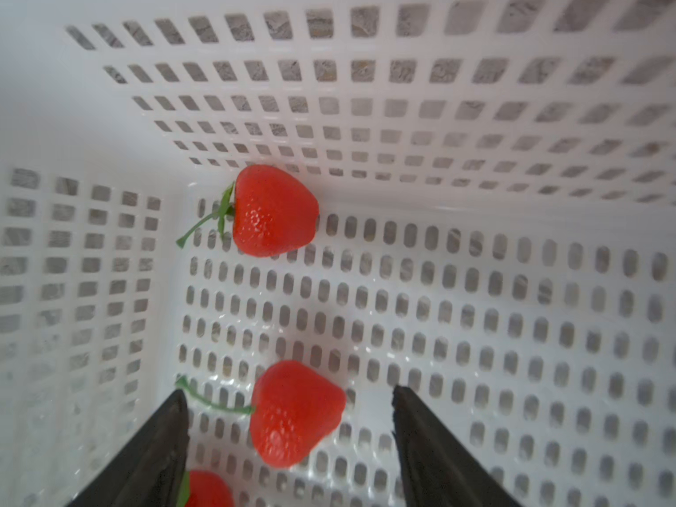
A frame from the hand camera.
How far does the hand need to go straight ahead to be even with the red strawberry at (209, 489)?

2.2 centimeters

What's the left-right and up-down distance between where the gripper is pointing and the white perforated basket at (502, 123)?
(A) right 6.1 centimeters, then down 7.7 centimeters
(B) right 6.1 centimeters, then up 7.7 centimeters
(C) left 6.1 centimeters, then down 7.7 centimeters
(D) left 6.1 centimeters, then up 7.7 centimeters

(B) right 6.1 centimeters, then up 7.7 centimeters

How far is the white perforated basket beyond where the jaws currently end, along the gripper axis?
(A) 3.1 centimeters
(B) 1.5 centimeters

(A) 3.1 centimeters

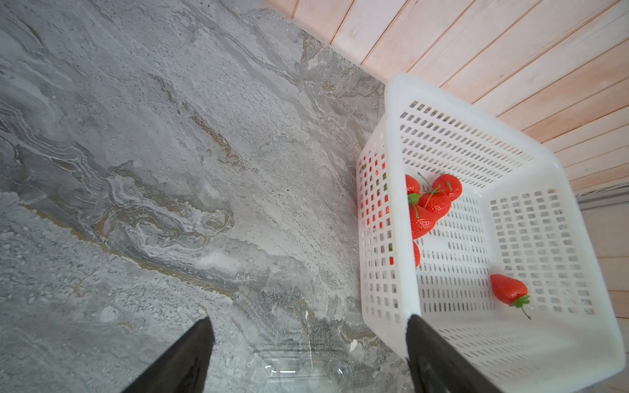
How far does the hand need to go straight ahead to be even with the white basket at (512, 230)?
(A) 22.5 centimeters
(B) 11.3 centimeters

(A) 22.5 centimeters

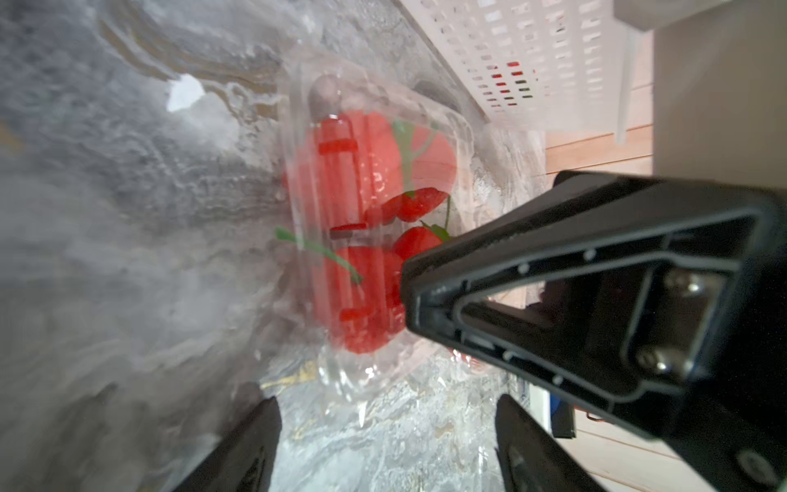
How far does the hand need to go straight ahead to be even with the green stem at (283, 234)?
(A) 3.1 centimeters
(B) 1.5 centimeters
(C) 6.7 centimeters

(A) 3.1 centimeters

